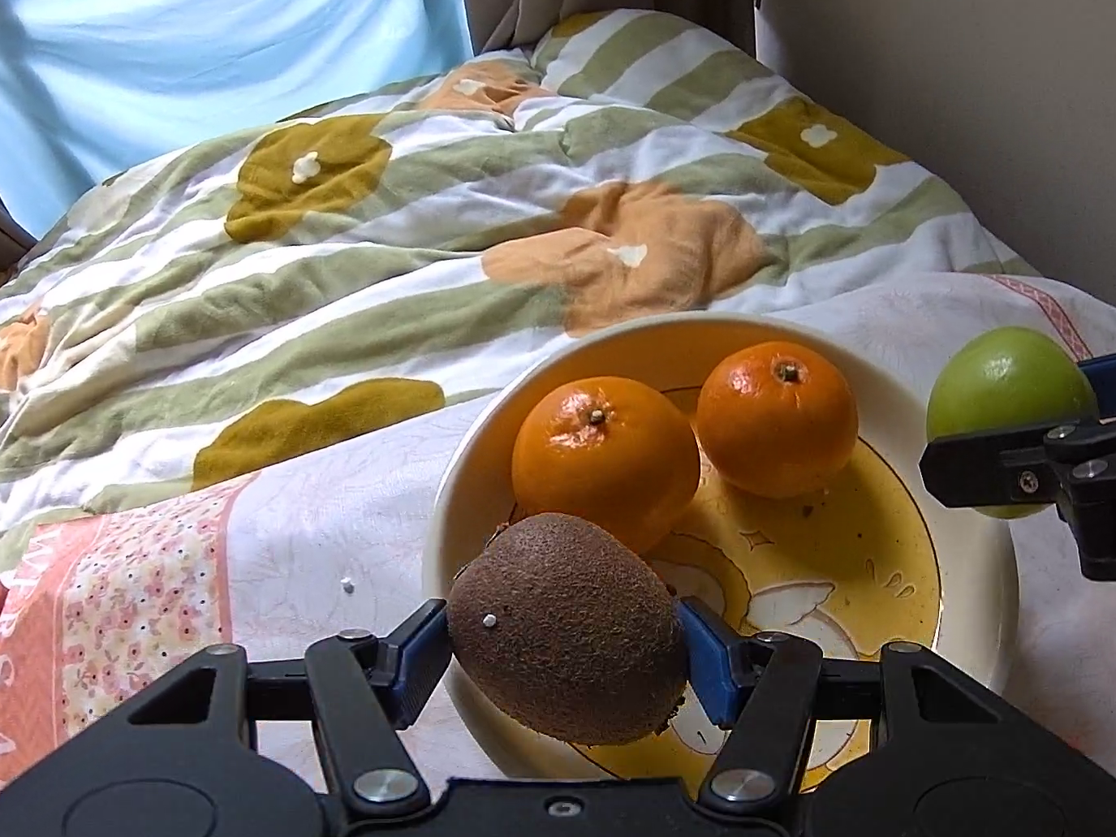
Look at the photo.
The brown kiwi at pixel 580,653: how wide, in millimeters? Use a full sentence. The true width of the brown kiwi at pixel 580,653 is 57 millimeters.
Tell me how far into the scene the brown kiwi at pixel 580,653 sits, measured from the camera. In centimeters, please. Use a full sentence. From the lens, the brown kiwi at pixel 580,653 is about 12 centimeters away.
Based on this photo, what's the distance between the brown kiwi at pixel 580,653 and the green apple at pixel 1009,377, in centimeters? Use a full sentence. distance from the brown kiwi at pixel 580,653 to the green apple at pixel 1009,377 is roughly 12 centimeters
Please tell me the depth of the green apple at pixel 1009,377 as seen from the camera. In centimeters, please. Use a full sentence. The green apple at pixel 1009,377 is at a depth of 12 centimeters.
